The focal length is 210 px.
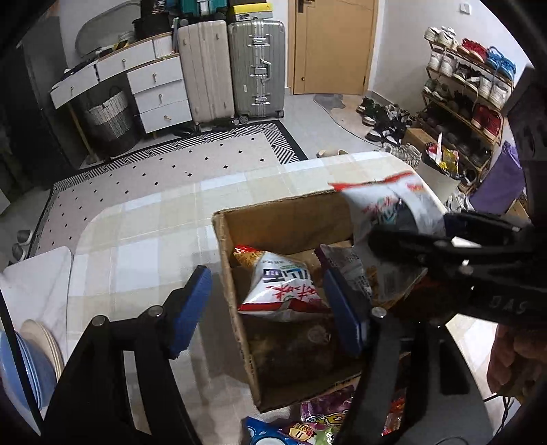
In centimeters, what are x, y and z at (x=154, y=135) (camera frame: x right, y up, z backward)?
(-111.8, 77.6, -165.7)

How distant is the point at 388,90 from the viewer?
211.5cm

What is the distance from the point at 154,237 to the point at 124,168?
5.064ft

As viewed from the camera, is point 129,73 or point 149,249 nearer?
point 149,249

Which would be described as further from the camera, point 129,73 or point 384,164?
point 129,73

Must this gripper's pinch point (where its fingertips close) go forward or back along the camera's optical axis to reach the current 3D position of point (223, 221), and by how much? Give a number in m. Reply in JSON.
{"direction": "forward", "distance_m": 0.063}

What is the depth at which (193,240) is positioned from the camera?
29.6 centimetres

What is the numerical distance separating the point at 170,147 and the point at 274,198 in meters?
1.544

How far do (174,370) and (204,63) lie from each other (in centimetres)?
174.2

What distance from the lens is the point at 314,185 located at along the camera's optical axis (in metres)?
0.365

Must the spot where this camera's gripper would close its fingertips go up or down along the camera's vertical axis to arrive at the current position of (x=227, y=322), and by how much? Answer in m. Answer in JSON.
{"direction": "down", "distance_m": 0.090}

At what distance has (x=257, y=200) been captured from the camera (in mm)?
345

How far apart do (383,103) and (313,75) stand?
1.012m

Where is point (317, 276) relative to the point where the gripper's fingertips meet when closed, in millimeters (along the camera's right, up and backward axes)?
(57, -40, -122)

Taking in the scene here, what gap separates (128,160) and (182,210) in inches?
64.13

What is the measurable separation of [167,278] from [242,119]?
170.3cm

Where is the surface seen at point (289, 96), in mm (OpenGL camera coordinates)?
(206, 1459, -2223)

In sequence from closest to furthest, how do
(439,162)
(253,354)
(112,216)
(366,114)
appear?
(253,354)
(112,216)
(439,162)
(366,114)

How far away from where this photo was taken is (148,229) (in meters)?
0.309

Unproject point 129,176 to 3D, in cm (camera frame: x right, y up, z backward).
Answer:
(-109.5, 31.1, -130.9)

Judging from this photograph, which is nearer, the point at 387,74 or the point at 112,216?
the point at 112,216

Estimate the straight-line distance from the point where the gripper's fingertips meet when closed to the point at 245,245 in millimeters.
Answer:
111

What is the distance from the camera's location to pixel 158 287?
247mm

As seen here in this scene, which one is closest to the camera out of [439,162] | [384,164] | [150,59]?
[384,164]

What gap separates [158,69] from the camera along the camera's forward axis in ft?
3.684

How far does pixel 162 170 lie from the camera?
1324mm

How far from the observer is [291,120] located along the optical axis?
173.8 centimetres
